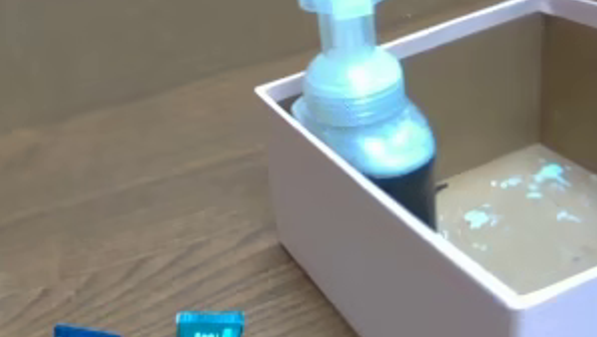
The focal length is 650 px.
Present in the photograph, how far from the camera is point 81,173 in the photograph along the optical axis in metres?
0.50

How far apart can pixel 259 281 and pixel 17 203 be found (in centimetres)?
22.0

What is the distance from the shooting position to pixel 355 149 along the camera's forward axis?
280 mm

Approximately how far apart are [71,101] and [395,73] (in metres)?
0.39

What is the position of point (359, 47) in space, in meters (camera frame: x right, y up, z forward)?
(0.024, 0.050, 0.277)

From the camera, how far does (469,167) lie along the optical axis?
423 mm

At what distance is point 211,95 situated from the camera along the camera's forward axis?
1.915 feet

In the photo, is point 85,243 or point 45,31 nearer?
point 85,243

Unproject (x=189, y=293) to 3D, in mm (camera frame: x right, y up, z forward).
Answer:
(-63, -71, 368)

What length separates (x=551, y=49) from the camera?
0.40 meters

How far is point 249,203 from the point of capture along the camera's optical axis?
1.432ft

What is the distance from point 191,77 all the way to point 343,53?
0.36m

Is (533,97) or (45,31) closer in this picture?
(533,97)

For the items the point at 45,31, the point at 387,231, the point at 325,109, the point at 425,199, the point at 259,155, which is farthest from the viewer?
the point at 45,31

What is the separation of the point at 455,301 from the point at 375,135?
0.264 feet

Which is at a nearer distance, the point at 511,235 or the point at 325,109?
the point at 325,109

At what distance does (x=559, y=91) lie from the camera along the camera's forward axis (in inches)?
16.41

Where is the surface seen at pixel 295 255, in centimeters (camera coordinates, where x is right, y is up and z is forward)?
(-0.3, -4.9, 37.6)

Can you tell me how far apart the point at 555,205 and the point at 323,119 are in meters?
0.18

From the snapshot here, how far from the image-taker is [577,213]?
1.282ft

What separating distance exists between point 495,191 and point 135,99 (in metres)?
0.34

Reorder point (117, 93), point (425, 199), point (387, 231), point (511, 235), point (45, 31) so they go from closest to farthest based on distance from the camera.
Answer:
point (387, 231), point (425, 199), point (511, 235), point (45, 31), point (117, 93)

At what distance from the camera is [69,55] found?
558 mm
